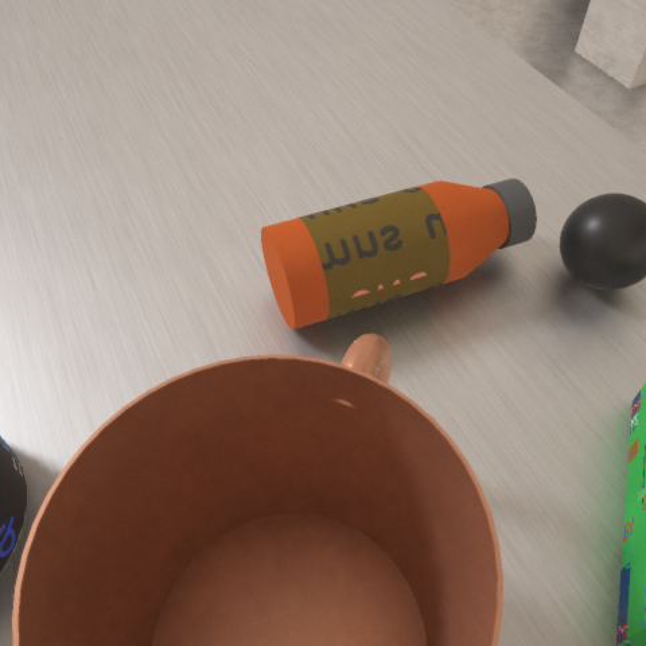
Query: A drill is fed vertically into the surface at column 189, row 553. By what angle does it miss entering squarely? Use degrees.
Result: 86
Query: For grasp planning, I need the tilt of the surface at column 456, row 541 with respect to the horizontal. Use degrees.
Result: 89
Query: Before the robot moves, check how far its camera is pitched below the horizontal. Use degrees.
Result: 52
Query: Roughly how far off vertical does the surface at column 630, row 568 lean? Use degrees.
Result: 0
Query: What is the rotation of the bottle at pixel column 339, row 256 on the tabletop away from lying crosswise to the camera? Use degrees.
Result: 21
